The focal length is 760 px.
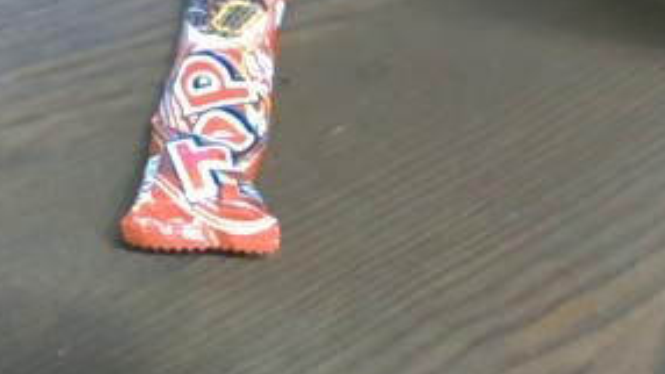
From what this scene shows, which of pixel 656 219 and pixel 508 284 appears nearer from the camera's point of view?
pixel 508 284

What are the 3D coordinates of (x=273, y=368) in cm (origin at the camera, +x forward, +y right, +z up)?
(24.5, -2.0, -5.8)

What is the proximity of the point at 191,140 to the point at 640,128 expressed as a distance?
19.6cm

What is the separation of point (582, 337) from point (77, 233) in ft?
0.588

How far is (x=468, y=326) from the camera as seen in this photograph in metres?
0.267

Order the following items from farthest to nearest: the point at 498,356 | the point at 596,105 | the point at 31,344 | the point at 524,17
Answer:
the point at 524,17
the point at 596,105
the point at 498,356
the point at 31,344

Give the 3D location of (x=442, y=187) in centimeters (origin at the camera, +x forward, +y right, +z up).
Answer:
(30.8, 4.2, 0.0)

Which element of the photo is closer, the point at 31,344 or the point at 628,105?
the point at 31,344

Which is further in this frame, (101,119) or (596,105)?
(596,105)

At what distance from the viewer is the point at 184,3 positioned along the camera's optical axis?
1.194 feet

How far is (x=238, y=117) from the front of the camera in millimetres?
290

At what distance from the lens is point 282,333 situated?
254mm

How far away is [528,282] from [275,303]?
92 millimetres

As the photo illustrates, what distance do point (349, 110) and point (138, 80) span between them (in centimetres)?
9.3

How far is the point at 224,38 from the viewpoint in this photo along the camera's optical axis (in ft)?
1.045

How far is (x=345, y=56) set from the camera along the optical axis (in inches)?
13.89

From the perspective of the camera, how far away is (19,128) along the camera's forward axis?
29.5cm

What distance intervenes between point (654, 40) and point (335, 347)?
0.794 feet

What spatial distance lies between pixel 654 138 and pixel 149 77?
21.8 centimetres

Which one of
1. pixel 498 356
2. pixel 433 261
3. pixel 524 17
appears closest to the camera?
pixel 498 356

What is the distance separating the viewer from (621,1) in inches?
16.19

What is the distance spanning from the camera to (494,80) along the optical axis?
357mm

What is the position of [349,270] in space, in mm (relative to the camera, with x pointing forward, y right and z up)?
(275, 5, -30)
